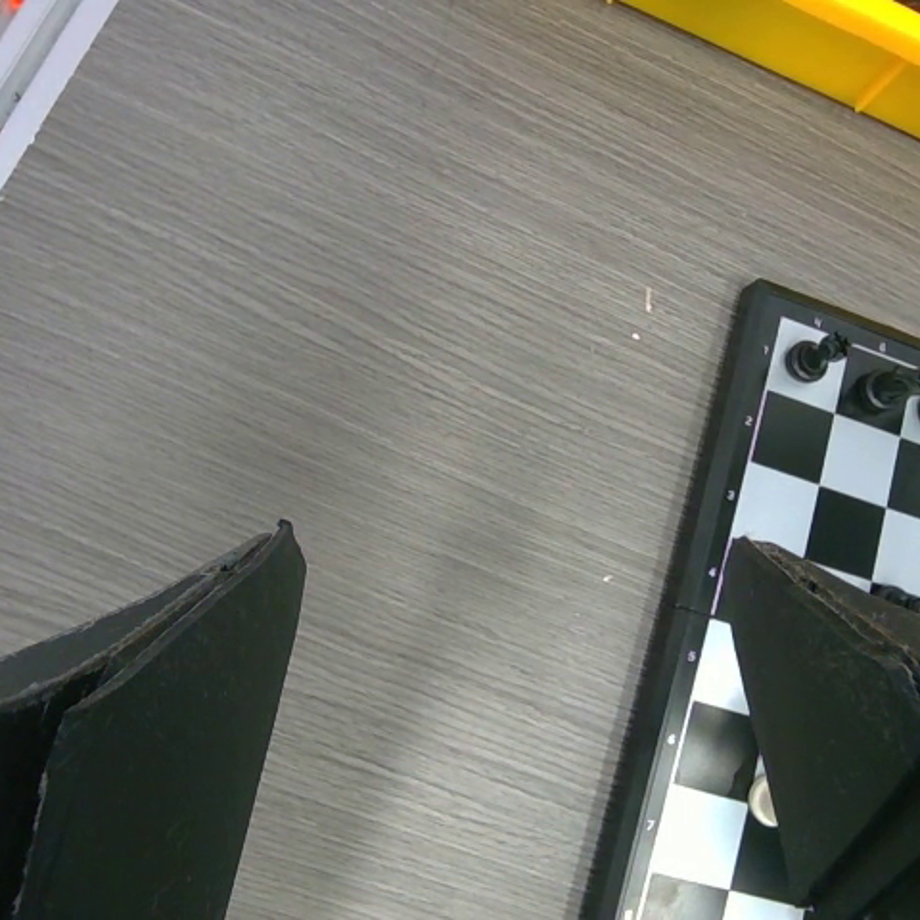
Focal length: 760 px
Operator: For a person standing where the camera is and facing the same way, which hand, left or right, is nearer to the square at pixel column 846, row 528?
Robot: right
Operator: Is the statement 'the square is to the left of the gripper, as the camera sees it' false or true?
Robot: false
